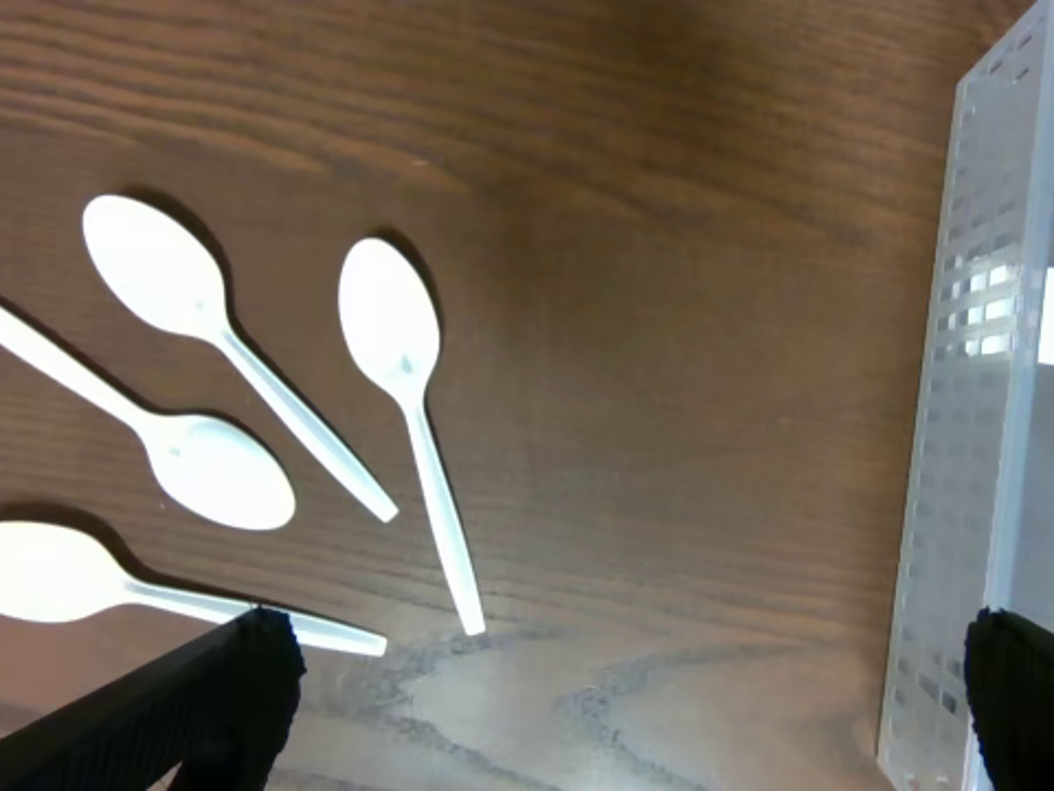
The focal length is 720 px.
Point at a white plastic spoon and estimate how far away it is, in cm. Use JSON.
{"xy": [159, 266], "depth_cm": 28.6}
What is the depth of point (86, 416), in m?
0.287
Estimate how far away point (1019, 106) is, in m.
0.262
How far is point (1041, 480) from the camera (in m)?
0.329
